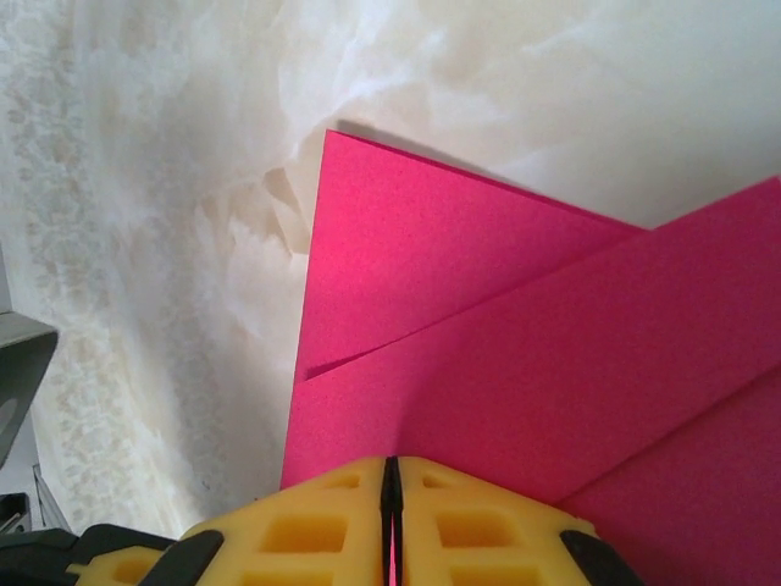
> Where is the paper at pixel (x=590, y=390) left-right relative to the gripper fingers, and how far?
Right by 25mm.
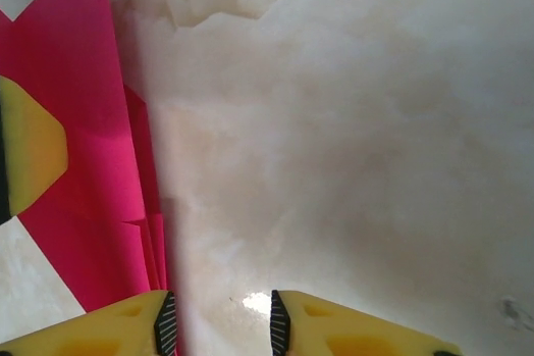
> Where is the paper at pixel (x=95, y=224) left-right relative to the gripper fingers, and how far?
Left by 51mm.
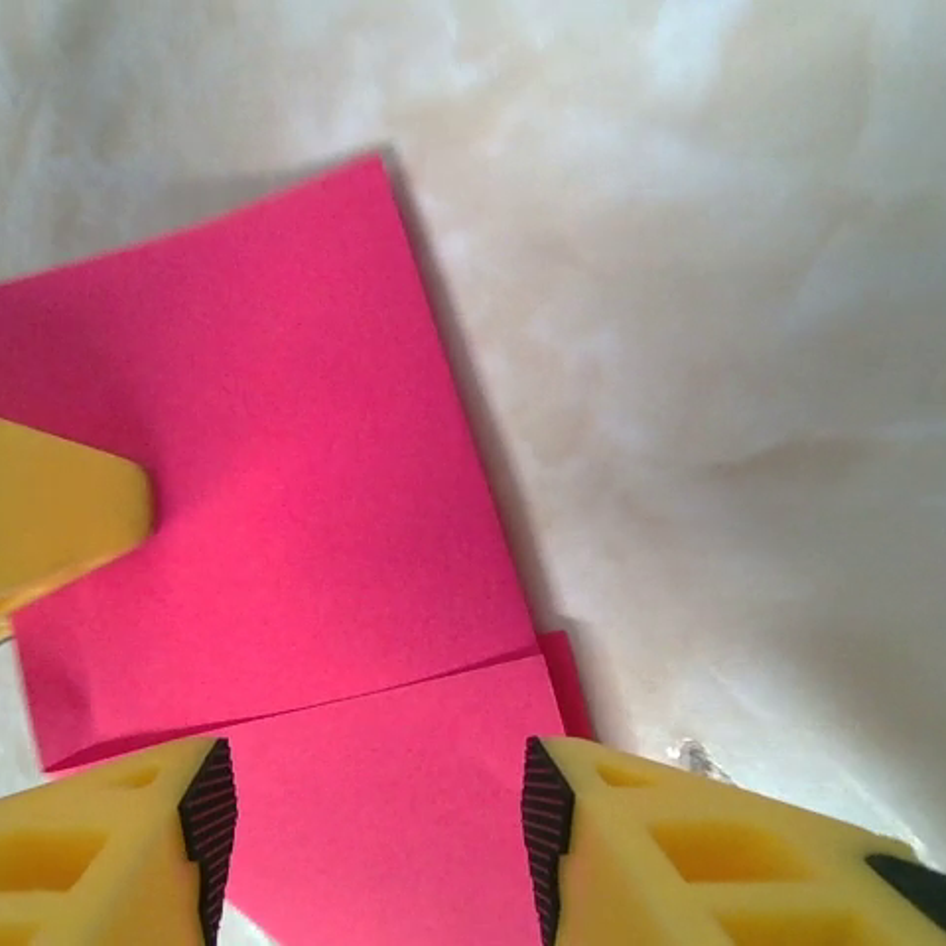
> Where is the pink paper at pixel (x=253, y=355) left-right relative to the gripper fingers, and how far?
Left by 24mm.
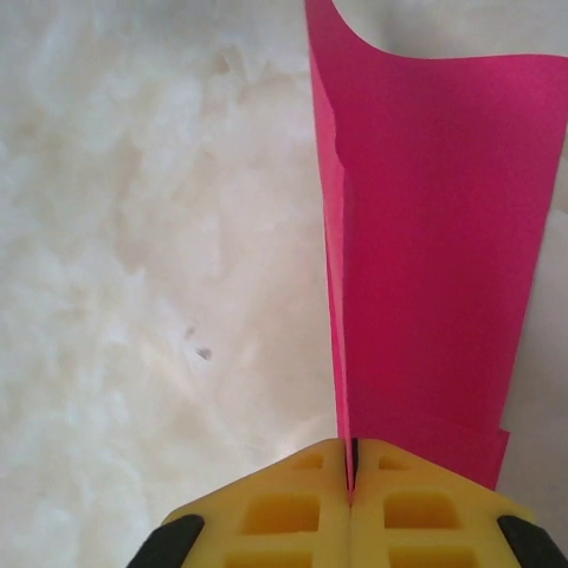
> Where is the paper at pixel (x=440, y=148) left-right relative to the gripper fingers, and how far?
Right by 25mm.
